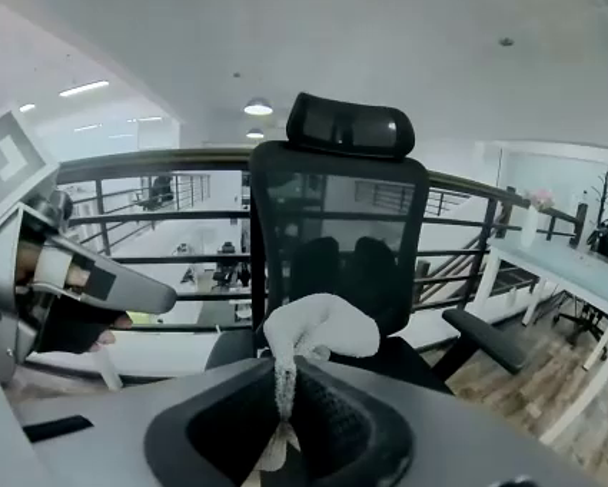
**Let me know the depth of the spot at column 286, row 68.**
330 centimetres, roughly.

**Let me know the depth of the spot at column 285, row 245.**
54 centimetres, roughly.

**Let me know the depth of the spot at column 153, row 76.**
218 centimetres, roughly.

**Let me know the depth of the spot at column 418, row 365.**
54 centimetres, roughly.

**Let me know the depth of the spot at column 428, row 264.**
288 centimetres, roughly.

